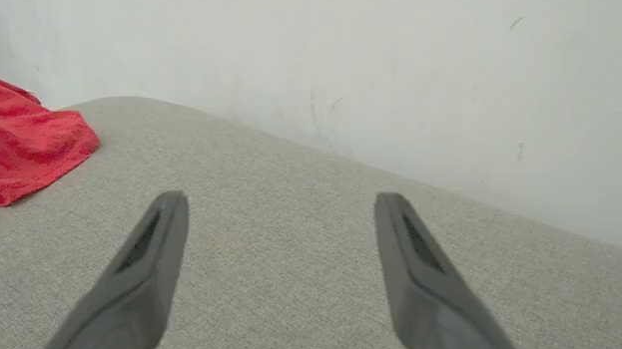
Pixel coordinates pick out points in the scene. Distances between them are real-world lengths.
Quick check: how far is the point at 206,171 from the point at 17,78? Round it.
roughly 106 centimeters

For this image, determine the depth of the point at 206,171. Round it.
roughly 43 centimeters

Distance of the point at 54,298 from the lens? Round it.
roughly 29 centimeters

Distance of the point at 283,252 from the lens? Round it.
roughly 33 centimeters

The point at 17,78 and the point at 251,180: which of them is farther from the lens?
the point at 17,78

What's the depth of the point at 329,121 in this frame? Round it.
roughly 65 centimeters

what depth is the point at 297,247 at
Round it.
roughly 33 centimeters

